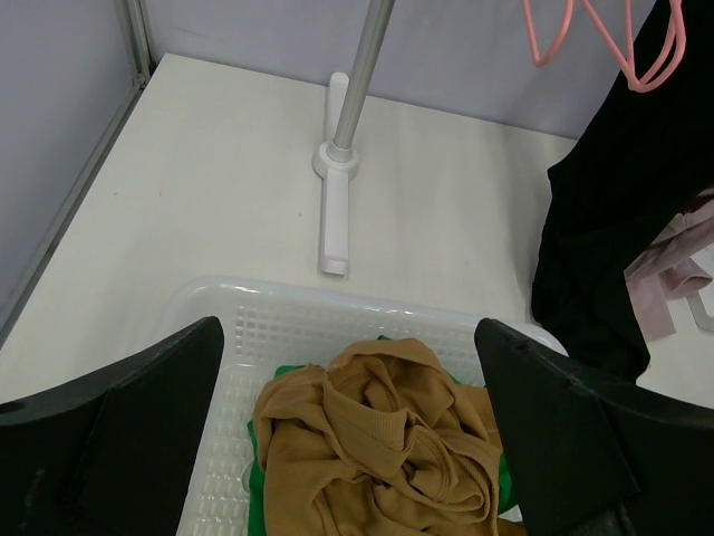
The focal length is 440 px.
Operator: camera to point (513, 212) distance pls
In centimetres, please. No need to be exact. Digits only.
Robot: 63
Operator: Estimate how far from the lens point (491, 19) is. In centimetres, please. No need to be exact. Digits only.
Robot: 60
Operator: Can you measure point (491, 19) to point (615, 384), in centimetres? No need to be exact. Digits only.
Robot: 65
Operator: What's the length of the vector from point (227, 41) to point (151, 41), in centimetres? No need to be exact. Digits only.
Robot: 12
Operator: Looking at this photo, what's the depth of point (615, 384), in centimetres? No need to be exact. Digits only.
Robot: 9
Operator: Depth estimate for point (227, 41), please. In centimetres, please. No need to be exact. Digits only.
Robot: 65
